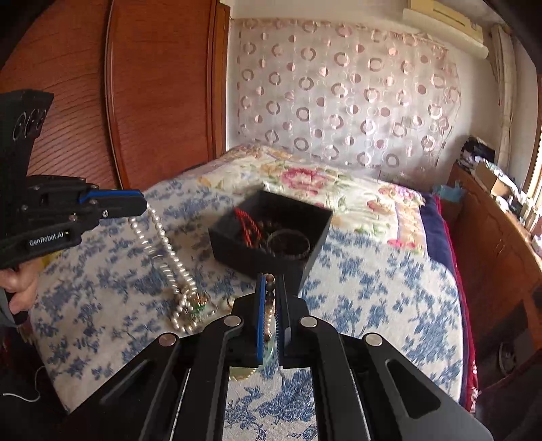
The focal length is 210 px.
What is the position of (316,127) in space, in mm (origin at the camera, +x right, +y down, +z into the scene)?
(457, -998, 1859)

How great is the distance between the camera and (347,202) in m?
1.010

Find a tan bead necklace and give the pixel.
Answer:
[269, 306]

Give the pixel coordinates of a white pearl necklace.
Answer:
(180, 266)

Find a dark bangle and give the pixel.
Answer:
[288,243]

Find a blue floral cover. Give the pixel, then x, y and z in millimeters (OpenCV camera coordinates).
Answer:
(373, 288), at (143, 82, 256)

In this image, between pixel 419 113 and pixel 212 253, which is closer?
pixel 212 253

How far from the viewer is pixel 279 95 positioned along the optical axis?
5.895 feet

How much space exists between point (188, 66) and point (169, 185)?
930mm

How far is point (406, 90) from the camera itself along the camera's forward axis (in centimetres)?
125.9

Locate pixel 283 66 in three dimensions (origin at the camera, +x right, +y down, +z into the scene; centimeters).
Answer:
(12.9, -159.8, 159.6)

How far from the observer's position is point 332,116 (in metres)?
1.731

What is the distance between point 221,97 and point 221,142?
551mm

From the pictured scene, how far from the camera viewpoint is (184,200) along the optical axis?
0.411 m

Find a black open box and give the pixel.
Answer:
[271,230]

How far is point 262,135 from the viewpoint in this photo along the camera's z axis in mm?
2132

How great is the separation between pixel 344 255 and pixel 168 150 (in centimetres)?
109.3

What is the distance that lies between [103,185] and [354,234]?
1010 mm

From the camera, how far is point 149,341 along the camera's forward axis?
183mm

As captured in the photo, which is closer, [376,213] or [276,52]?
[376,213]

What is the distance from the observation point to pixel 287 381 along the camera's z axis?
0.540ft

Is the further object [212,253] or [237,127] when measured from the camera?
[237,127]

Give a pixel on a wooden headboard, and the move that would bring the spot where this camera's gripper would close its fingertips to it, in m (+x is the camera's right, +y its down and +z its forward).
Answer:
[152, 85], offset (-0.577, -0.740, 0.592)
